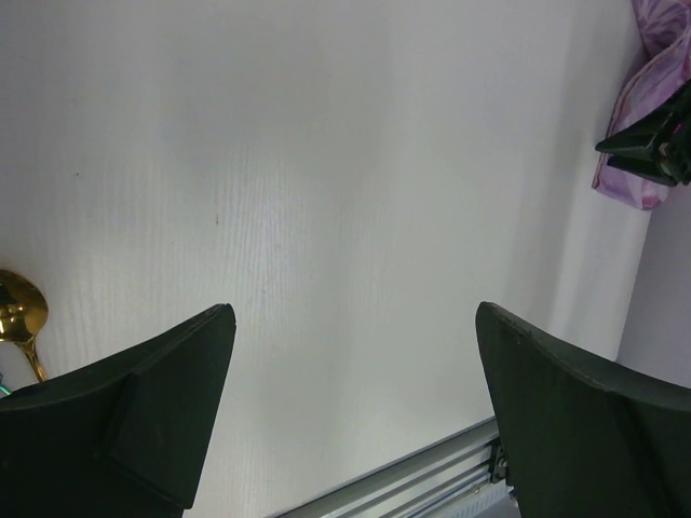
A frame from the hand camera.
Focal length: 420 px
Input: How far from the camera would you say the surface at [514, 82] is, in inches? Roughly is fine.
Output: 17 in
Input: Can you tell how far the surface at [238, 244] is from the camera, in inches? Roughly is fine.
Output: 12 in
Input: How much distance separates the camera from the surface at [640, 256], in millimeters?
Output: 764 mm
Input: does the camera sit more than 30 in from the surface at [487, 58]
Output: no
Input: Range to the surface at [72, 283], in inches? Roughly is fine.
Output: 10 in
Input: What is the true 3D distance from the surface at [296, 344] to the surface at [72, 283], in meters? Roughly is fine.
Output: 0.17 m
